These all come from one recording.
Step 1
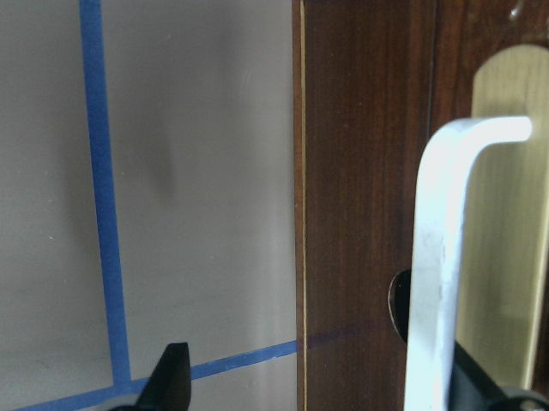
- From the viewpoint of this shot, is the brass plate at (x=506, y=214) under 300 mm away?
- Yes.
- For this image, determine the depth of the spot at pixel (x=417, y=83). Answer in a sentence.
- The spot at pixel (x=417, y=83) lies at roughly 165 mm from the camera.
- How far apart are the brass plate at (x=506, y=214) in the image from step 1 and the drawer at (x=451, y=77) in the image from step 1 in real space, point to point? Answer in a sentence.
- Between the brass plate at (x=506, y=214) in the image from step 1 and the drawer at (x=451, y=77) in the image from step 1, the distance is 57 mm.
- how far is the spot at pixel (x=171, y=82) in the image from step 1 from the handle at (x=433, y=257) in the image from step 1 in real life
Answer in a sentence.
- The actual distance between the handle at (x=433, y=257) in the image from step 1 and the spot at pixel (x=171, y=82) in the image from step 1 is close to 171 mm.
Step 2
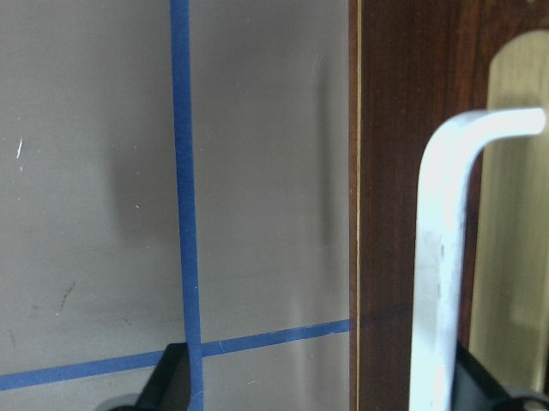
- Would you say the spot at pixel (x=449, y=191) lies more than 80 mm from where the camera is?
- Yes.
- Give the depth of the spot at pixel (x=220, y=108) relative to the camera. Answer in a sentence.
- The estimated depth of the spot at pixel (x=220, y=108) from the camera is 235 mm.
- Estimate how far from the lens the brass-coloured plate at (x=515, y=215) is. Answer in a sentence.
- From the lens, the brass-coloured plate at (x=515, y=215) is about 141 mm away.
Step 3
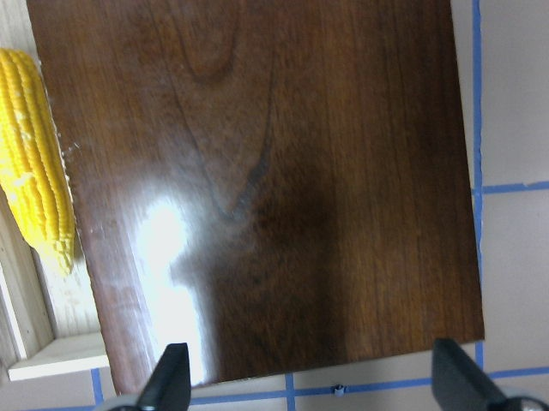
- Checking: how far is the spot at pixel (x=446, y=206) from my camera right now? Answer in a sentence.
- The range from the camera to the spot at pixel (x=446, y=206) is 259 mm.
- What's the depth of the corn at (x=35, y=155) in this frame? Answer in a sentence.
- In this image, the depth of the corn at (x=35, y=155) is roughly 300 mm.
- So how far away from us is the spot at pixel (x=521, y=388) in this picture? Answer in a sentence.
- The distance between the lens and the spot at pixel (x=521, y=388) is 501 mm.
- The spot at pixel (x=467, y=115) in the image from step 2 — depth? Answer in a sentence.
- The spot at pixel (x=467, y=115) in the image from step 2 is at a depth of 133 mm.
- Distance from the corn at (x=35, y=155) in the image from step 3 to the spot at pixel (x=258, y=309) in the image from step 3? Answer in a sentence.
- A straight line from the spot at pixel (x=258, y=309) in the image from step 3 to the corn at (x=35, y=155) in the image from step 3 would be 204 mm long.
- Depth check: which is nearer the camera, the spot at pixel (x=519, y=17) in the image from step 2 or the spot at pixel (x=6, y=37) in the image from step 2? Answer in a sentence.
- Between the spot at pixel (x=519, y=17) in the image from step 2 and the spot at pixel (x=6, y=37) in the image from step 2, the one more in the foreground is the spot at pixel (x=519, y=17) in the image from step 2.
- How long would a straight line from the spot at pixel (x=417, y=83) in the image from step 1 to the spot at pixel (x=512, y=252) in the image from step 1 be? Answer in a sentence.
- The distance from the spot at pixel (x=417, y=83) in the image from step 1 to the spot at pixel (x=512, y=252) in the image from step 1 is 78 mm.
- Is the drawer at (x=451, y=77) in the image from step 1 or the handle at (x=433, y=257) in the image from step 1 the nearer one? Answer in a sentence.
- Depth-wise, of the drawer at (x=451, y=77) in the image from step 1 and the handle at (x=433, y=257) in the image from step 1, the nearer is the handle.
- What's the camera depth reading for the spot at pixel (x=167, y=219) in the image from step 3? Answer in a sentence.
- The spot at pixel (x=167, y=219) in the image from step 3 sits 258 mm from the camera.
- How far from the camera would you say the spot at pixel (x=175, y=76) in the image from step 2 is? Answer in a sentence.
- Relative to the camera, the spot at pixel (x=175, y=76) in the image from step 2 sits at a depth of 224 mm.
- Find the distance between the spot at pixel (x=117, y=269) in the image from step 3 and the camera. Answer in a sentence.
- As far as I can tell, the spot at pixel (x=117, y=269) in the image from step 3 is 261 mm from the camera.
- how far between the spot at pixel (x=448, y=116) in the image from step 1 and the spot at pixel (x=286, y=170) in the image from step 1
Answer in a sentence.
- A straight line from the spot at pixel (x=448, y=116) in the image from step 1 to the spot at pixel (x=286, y=170) in the image from step 1 would be 126 mm long.
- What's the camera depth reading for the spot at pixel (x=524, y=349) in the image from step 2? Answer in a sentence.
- As far as I can tell, the spot at pixel (x=524, y=349) in the image from step 2 is 142 mm from the camera.
